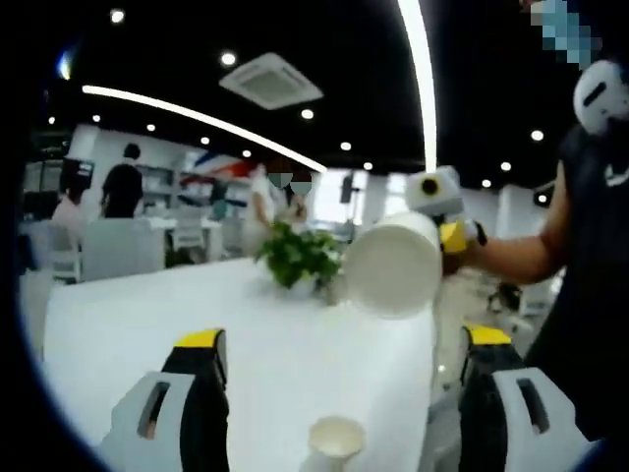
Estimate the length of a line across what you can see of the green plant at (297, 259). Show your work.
Real span ≈ 23.1 cm
Edges: (292, 285), (304, 231)
Span in the image = √((304 − 292)² + (285 − 231)²) = 55 px
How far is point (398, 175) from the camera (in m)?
5.602
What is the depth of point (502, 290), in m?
1.742
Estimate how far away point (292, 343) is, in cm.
53.8
